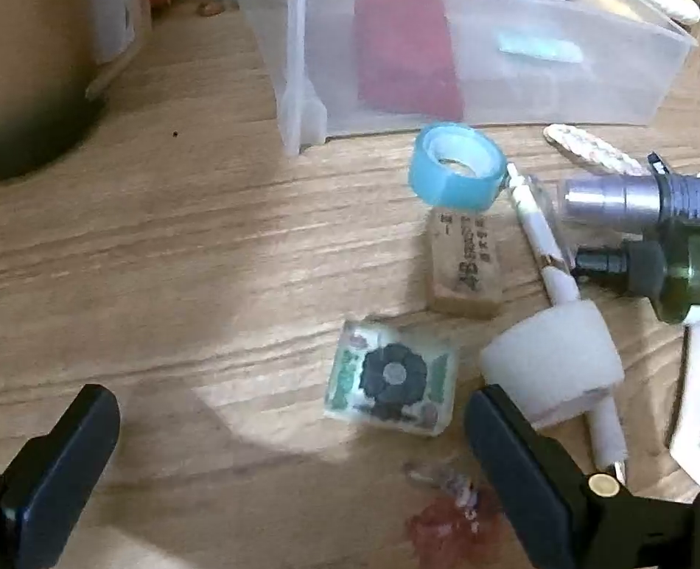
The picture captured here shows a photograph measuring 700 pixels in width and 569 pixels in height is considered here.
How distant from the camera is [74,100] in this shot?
161mm

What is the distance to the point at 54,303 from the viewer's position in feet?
0.438

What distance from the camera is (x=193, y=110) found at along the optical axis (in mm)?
200

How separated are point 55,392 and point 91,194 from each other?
0.087m

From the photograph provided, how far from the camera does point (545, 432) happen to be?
0.128 meters

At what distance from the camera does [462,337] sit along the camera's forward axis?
14.6 cm

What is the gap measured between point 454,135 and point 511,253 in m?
0.055

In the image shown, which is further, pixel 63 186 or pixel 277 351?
pixel 63 186

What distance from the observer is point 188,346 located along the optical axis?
0.133 metres

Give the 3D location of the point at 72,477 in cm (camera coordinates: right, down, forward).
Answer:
(-5.6, 4.1, 7.5)

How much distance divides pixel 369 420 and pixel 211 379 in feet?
0.157

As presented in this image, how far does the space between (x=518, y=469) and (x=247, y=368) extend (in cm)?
8.2

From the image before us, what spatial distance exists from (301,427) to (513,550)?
73mm

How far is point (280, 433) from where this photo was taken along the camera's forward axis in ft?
0.399

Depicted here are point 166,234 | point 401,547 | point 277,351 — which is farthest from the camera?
point 166,234

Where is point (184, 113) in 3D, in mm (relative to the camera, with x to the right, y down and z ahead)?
(-79, -83, 198)

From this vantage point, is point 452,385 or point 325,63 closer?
point 452,385

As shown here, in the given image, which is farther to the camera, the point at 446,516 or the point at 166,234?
the point at 166,234

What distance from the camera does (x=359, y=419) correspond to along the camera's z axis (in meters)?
0.117

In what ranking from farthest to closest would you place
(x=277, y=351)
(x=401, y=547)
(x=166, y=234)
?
(x=166, y=234)
(x=277, y=351)
(x=401, y=547)

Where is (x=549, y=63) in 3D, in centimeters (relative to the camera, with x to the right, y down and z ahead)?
(10.0, -10.4, 18.5)

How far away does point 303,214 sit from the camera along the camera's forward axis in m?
0.168

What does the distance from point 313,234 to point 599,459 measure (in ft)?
0.412
